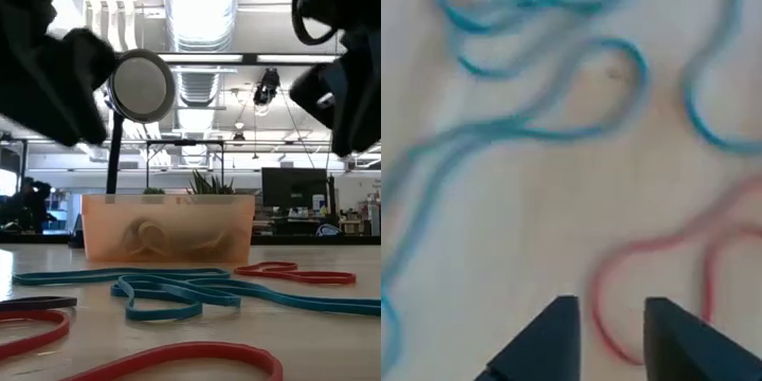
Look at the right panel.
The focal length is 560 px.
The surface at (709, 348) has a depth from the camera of 8 cm.
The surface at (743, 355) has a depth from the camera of 8 cm.
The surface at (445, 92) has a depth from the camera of 21 cm.
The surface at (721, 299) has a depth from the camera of 19 cm.
